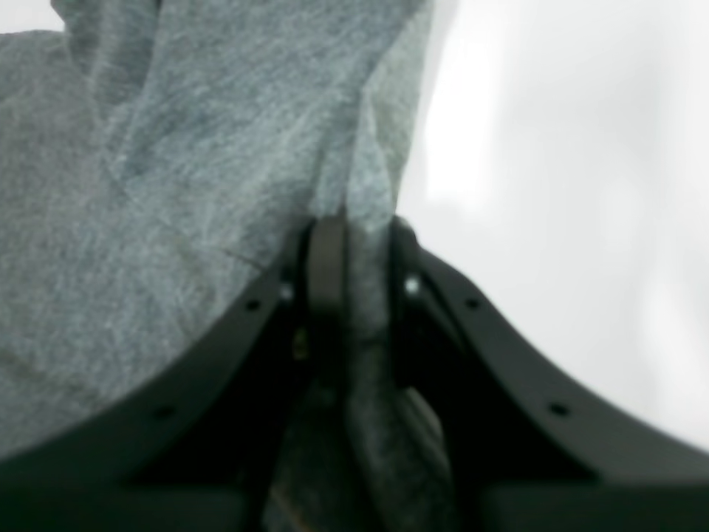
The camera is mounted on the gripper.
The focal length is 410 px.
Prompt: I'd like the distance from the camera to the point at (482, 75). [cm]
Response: 14.6 centimetres

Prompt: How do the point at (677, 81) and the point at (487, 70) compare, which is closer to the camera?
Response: the point at (677, 81)

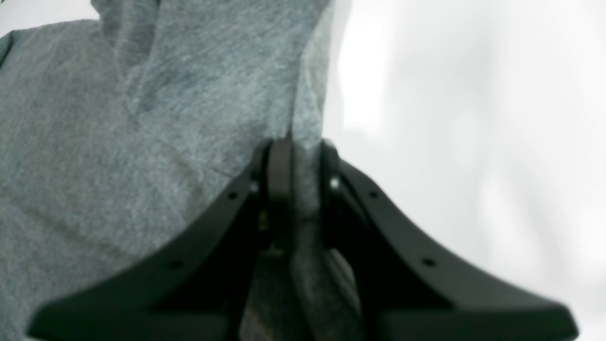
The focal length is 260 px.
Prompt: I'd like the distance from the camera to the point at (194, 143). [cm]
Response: 12.7 centimetres

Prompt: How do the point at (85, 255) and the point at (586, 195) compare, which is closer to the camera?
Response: the point at (586, 195)

